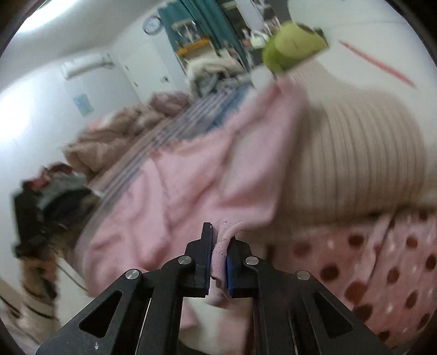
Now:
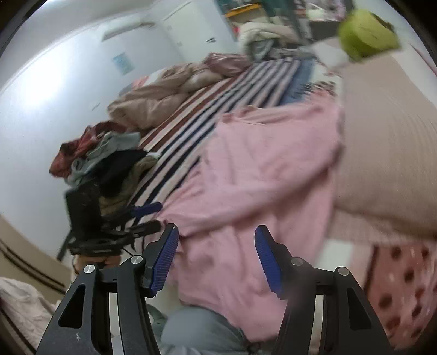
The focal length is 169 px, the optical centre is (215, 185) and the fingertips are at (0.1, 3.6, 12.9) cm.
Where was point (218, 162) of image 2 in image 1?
[136, 193]
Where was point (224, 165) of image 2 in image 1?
[141, 195]
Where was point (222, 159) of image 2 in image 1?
[140, 190]
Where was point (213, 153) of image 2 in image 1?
[136, 188]
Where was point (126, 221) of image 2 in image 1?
[73, 249]
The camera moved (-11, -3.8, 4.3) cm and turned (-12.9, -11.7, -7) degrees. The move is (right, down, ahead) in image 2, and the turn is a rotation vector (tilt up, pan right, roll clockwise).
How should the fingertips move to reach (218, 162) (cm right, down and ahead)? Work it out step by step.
Match in image 1: (136, 193)
Lens distortion: too large to triangulate
Depth by eye ≈ 34.7 cm
Right of the camera = (x - centre x) * depth / focal length = (218 - 215) * 34.7 / 169 = 0.6 cm
Down from the camera = (y - centre y) * depth / focal length = (162 - 185) * 34.7 / 169 = -4.7 cm
Offset = (right, down, depth) - fingertips = (0.6, -4.7, 34.7) - (0.1, 3.6, 12.9) = (0.5, -8.3, 21.8) cm
Between the fingers? no
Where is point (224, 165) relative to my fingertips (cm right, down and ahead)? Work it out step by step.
Match in image 1: (141, 195)
Lens distortion: too large to triangulate
Depth by eye ≈ 33.5 cm
Right of the camera = (x - centre x) * depth / focal length = (224 - 215) * 33.5 / 169 = 1.8 cm
Down from the camera = (y - centre y) * depth / focal length = (165 - 185) * 33.5 / 169 = -4.0 cm
Offset = (right, down, depth) - fingertips = (1.8, -4.0, 33.5) - (0.1, 3.6, 12.9) = (1.7, -7.6, 20.6) cm
Between the fingers? no
